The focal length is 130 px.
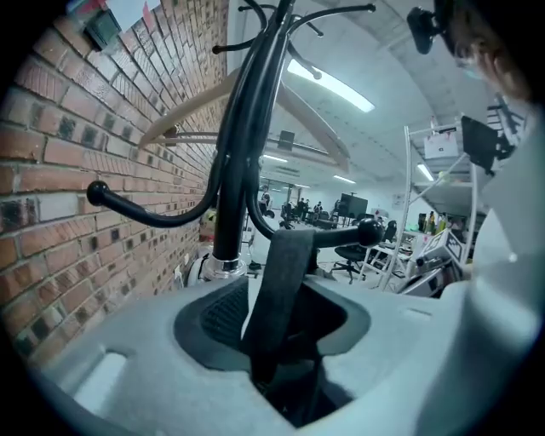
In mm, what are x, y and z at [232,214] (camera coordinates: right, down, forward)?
(-41, -2, 129)

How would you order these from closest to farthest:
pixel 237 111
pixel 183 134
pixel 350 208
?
1. pixel 237 111
2. pixel 183 134
3. pixel 350 208

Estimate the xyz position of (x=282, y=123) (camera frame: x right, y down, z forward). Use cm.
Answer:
(22.2, -212.7, 257.3)

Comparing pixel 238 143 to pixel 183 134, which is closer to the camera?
pixel 238 143

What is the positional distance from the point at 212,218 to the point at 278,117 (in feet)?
8.13

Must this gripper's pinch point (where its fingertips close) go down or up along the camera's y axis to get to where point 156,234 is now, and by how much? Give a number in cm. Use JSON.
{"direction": "down", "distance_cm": 4.8}

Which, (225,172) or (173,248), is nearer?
(225,172)

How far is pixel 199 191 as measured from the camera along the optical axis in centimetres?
128.2

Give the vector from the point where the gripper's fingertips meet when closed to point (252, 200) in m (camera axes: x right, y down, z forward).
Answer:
(-0.028, -0.069, 0.016)

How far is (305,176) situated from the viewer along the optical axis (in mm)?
4053

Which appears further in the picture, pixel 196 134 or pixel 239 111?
pixel 196 134

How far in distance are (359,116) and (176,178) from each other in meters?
2.83

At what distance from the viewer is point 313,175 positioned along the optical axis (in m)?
4.07

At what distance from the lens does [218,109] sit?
3.804 ft

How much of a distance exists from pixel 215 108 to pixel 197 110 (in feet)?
4.62

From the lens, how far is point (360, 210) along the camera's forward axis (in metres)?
3.52

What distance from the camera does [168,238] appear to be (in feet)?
2.34

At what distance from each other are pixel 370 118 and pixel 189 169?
2.87 m

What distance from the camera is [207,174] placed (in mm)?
1456

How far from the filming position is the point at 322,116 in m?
2.01

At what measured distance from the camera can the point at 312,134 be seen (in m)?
0.21

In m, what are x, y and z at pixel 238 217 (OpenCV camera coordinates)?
(-0.036, 0.001, 0.132)

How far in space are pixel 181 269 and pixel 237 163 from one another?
1.27 m

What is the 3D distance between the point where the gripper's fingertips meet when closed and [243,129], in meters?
0.15

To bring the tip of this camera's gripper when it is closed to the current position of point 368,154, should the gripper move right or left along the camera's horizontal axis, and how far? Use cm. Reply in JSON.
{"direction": "right", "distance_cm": 261.8}

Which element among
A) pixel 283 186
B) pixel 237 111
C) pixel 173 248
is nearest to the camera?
pixel 237 111

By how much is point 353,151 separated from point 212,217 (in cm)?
375.3
